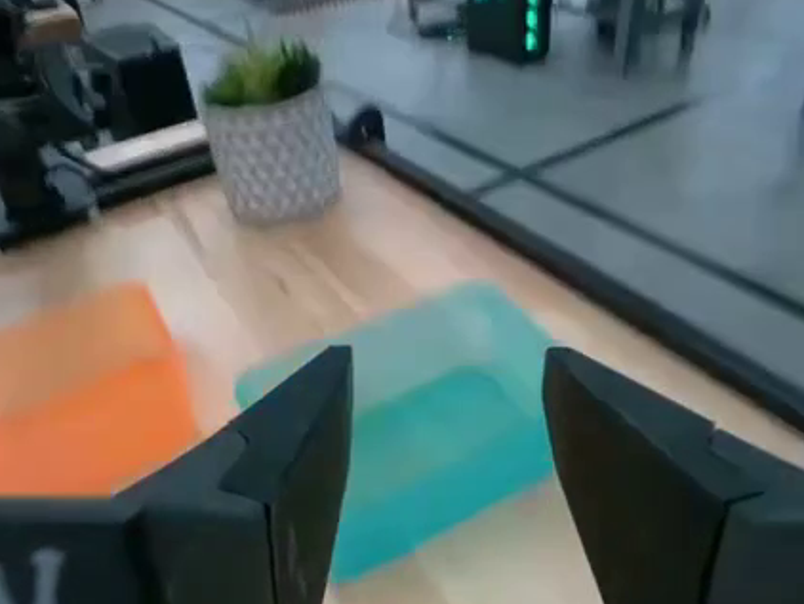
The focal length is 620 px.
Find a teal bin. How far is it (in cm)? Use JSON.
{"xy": [450, 444], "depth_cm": 41.4}
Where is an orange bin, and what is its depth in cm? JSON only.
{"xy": [44, 410], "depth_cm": 46.6}
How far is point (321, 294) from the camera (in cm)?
56.9
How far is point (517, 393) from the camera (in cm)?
42.6
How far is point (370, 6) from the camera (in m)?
5.093
